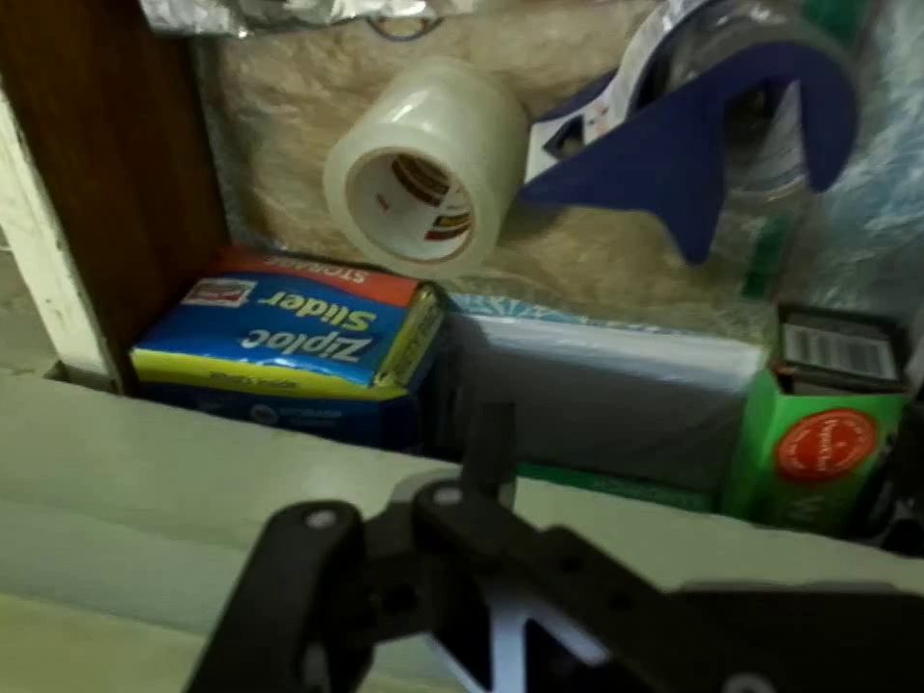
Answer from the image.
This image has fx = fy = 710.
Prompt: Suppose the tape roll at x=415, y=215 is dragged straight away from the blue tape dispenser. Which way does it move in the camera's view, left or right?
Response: left

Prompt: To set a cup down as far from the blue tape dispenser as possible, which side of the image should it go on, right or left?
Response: left

